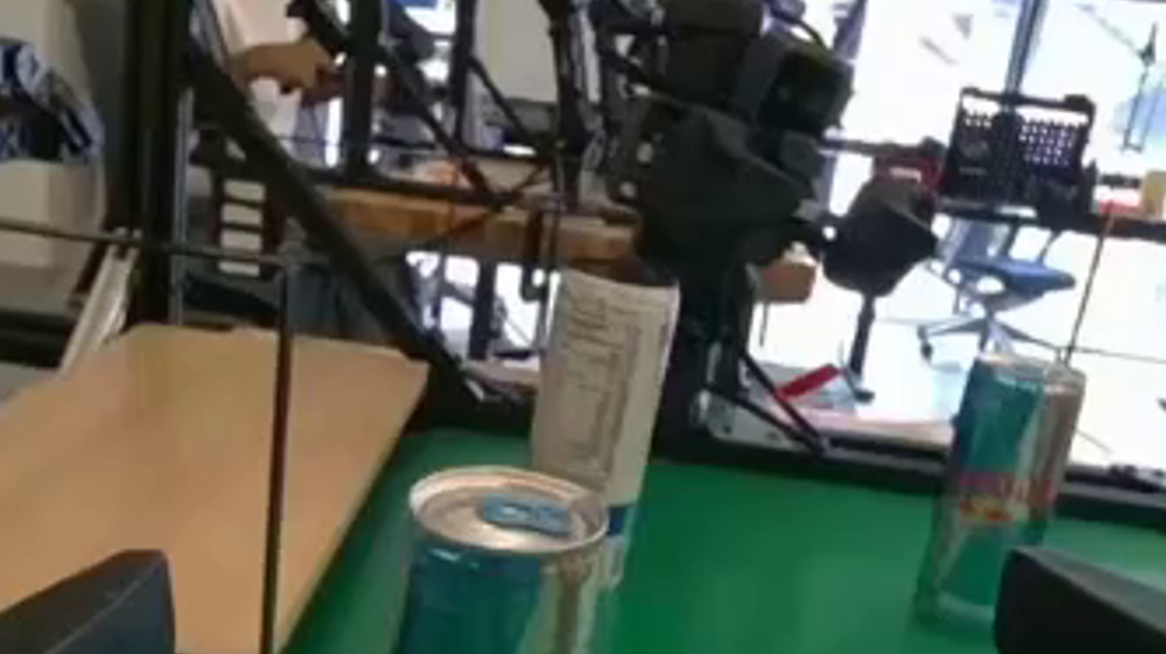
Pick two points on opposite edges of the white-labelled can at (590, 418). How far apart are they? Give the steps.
Physical size ≈ 5.7 cm
Opposite edges: (537, 407), (654, 431)
Size in the image = √((654 − 537)² + (431 − 407)²) = 119 px
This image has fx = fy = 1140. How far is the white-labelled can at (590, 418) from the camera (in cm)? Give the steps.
Depth = focal length × physical size / size in the image = 1140 × 5.7 / 119 = 54.6 cm
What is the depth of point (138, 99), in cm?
74.2
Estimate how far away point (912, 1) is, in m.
3.816
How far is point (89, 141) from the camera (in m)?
1.008
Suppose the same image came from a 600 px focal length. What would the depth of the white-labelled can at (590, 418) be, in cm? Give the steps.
Depth = focal length × physical size / size in the image = 600 × 5.7 / 119 = 28.7 cm
